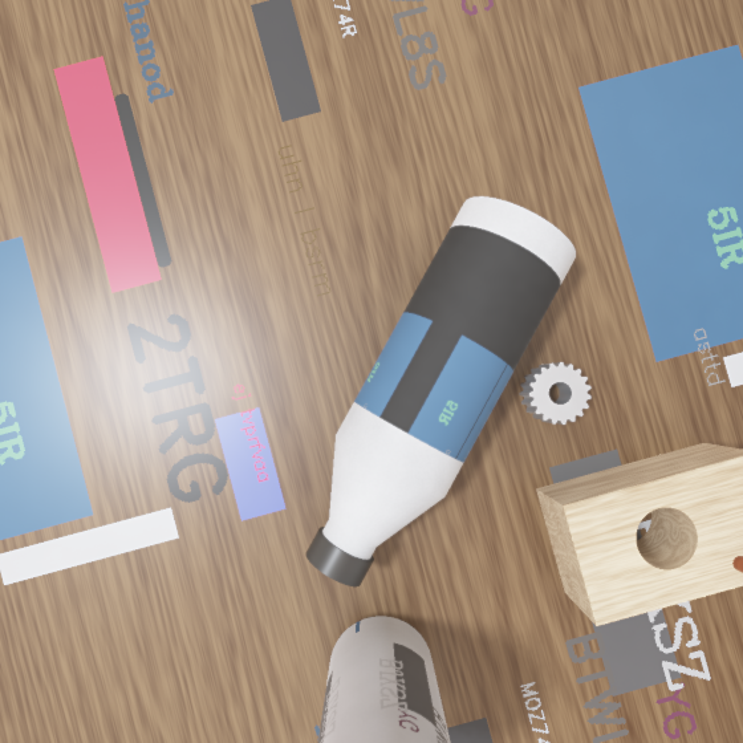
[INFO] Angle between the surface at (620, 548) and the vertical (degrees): 90
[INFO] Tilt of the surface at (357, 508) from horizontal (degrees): 29
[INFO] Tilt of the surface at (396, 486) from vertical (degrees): 64
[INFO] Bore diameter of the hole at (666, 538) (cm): 2.8
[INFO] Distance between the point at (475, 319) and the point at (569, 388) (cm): 7.5
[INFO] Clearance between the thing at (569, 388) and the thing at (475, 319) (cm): 1.4
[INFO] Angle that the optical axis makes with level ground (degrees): 89
